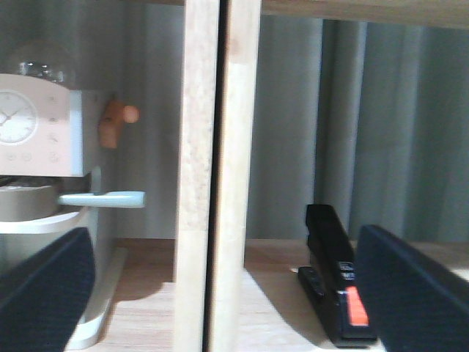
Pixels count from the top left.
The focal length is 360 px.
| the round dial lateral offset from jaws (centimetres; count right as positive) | -15.1 |
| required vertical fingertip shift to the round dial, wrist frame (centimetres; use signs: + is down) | -0.3 |
